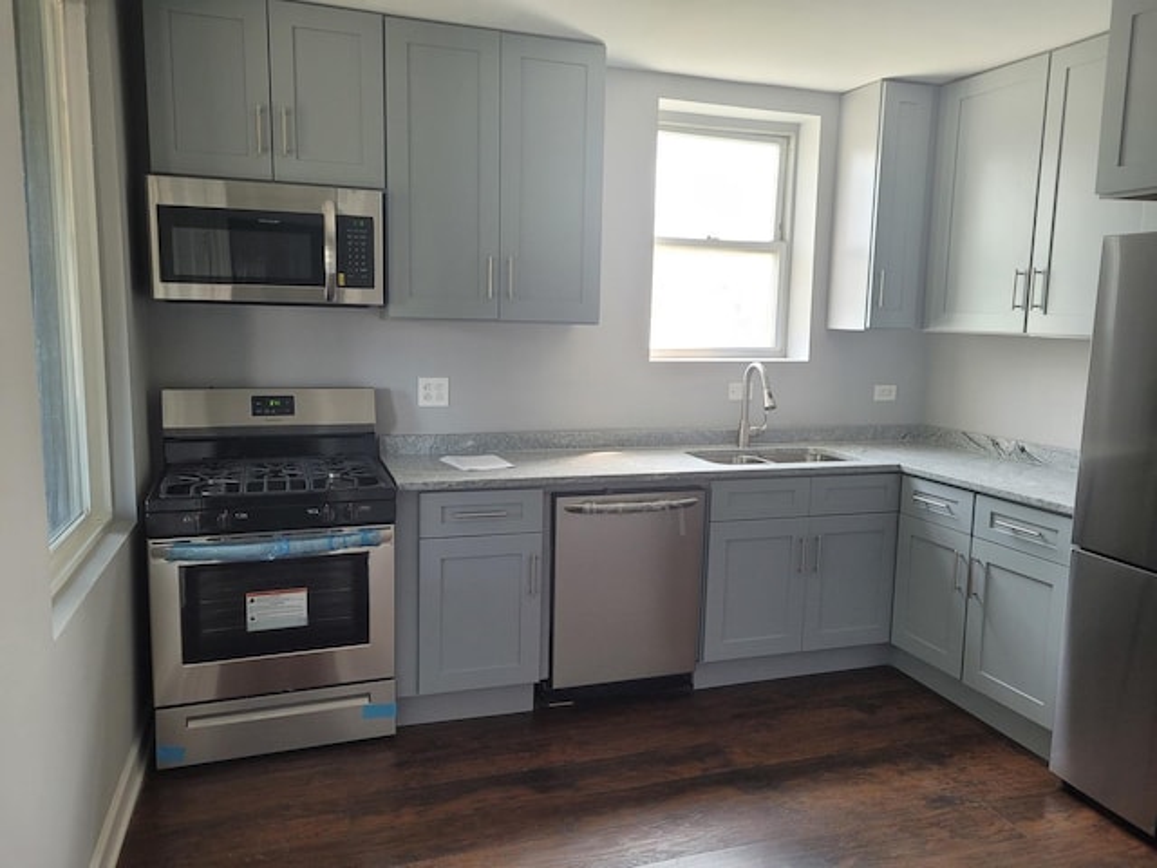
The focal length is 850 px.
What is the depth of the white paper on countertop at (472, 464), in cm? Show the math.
Opposite edges: (443, 463), (510, 461)
Real span ≈ 24.6 cm
Apparent span = √((510 − 443)² + (463 − 461)²) = 67 px
Depth = focal length × real span / apparent span = 850 × 24.6 / 67 = 312.1 cm
